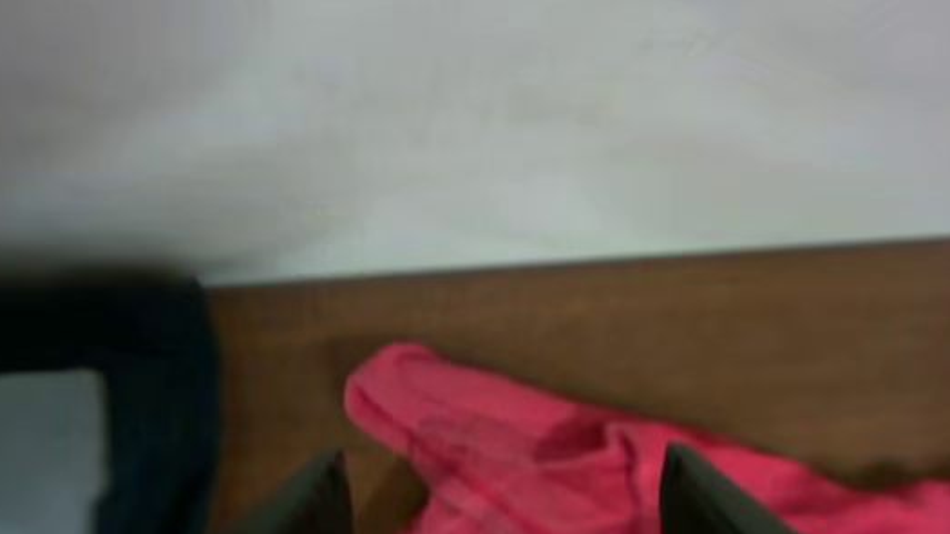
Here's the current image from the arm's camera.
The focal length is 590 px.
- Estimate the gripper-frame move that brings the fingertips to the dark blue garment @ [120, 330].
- 159 mm to the left, 56 mm down, 132 mm forward
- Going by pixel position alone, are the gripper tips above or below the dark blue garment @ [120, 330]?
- below
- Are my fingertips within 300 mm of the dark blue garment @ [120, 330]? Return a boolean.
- true
